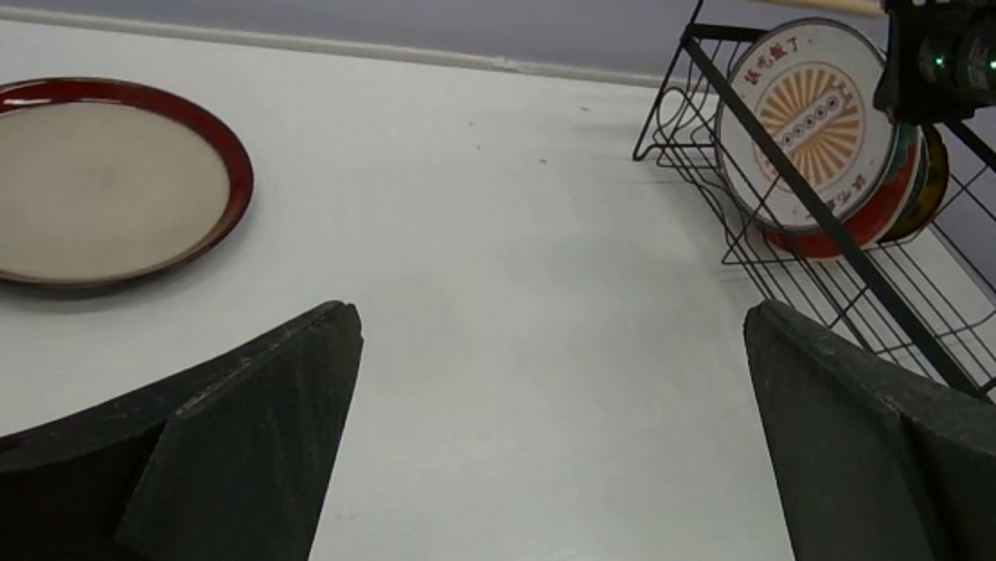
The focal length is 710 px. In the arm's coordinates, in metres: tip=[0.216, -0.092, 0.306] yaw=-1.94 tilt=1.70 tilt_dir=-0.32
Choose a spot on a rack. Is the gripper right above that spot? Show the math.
Rack: pixel (885, 295)
Going straight down, the gripper lands: below the image
Offset right in the image ≈ 0.282 m
Offset up in the image ≈ 0.221 m
Image right, in the arm's axes = (cos(yaw), sin(yaw)) = (cos(-1.94), sin(-1.94)) = (-0.361, -0.933)
Image up, in the arm's axes = (-sin(yaw), cos(yaw)) = (0.933, -0.361)
Move = offset right × image right + offset up × image up = 0.282 × (-0.361, -0.933) + 0.221 × (0.933, -0.361) = (0.104, -0.343) m
New position = tip + move = (0.216, -0.092) + (0.104, -0.343) = (0.320, -0.435) m
Distance to move = √(0.104² + (-0.343)²) = 0.358 m
Lined up (within 0.02 m)? 0.358 ≥ 0.02, so no
